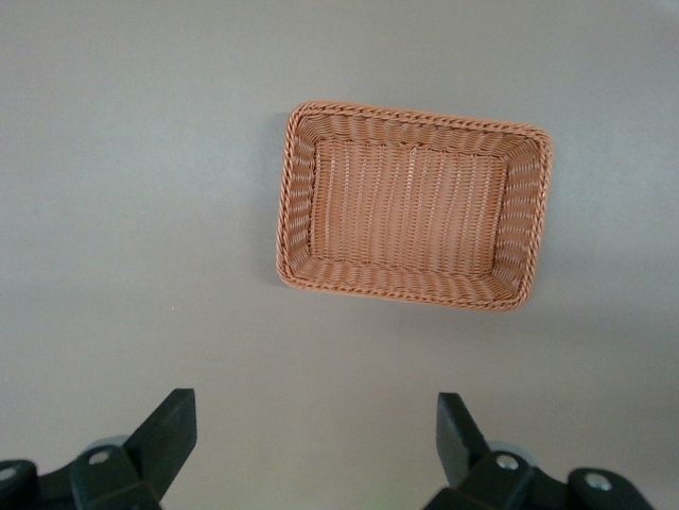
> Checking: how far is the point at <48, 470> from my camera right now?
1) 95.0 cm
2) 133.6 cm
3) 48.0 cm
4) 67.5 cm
4
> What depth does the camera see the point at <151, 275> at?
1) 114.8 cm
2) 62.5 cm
2
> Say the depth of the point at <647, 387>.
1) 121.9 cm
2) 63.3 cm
2
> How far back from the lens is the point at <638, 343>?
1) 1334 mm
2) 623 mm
2
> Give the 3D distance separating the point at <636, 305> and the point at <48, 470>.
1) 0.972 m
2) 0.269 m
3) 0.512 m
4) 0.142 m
1
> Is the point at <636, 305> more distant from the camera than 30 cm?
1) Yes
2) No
1
